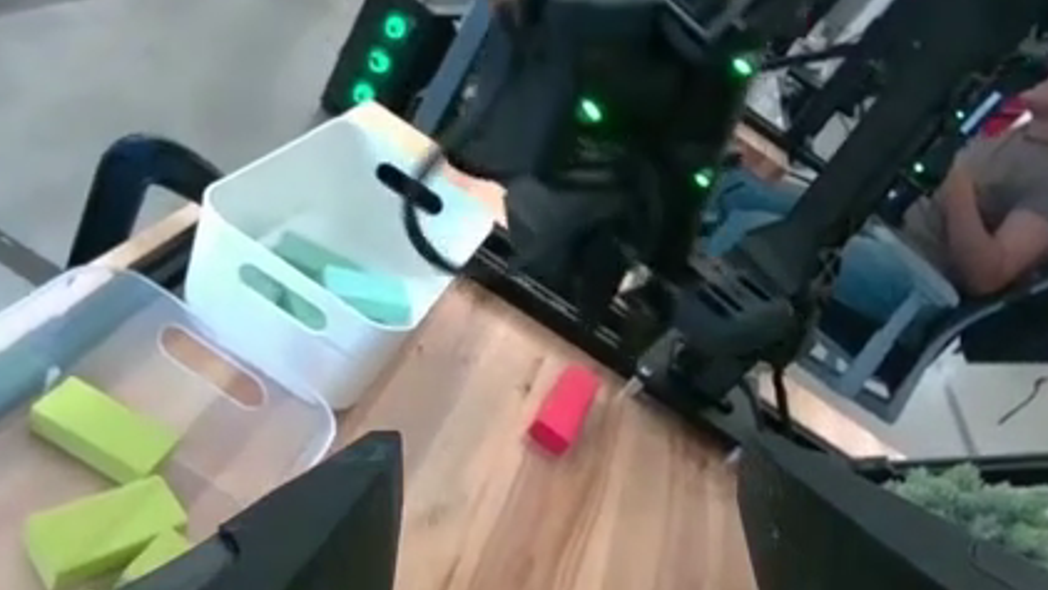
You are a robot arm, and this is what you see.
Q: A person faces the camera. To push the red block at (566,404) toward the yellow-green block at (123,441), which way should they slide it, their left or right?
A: Right.
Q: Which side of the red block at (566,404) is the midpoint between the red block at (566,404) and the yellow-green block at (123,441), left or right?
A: Left.
